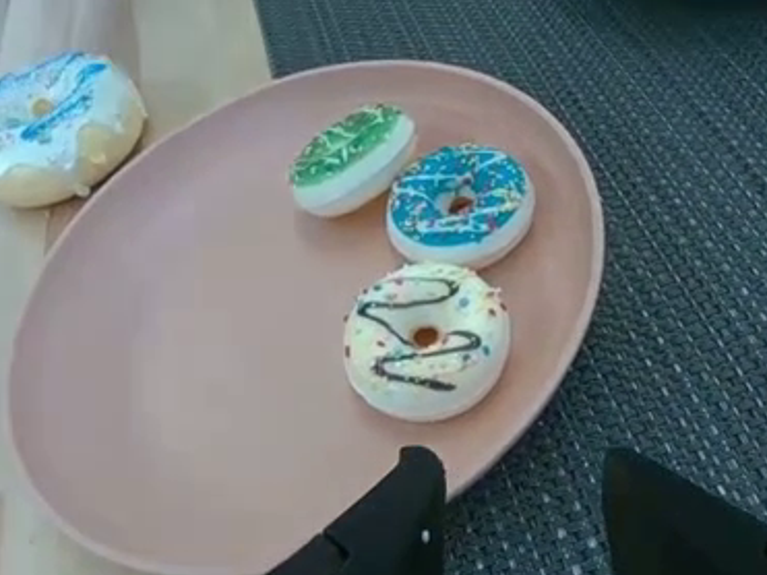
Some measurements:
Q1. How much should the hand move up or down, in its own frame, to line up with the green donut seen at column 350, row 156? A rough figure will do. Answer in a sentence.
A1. The gripper should go 40 millimeters up.

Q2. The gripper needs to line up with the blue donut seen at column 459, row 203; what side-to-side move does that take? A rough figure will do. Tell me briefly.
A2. Looks like 12 millimeters to the left.

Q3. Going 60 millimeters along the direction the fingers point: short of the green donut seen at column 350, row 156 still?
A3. yep

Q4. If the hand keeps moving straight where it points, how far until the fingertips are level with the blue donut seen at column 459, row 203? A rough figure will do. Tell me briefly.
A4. Approx. 126 millimeters.

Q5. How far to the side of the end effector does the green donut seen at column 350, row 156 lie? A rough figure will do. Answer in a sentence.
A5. I'd say 48 millimeters to the left.

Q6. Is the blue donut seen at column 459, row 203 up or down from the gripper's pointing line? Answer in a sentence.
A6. It's up in the gripper's frame.

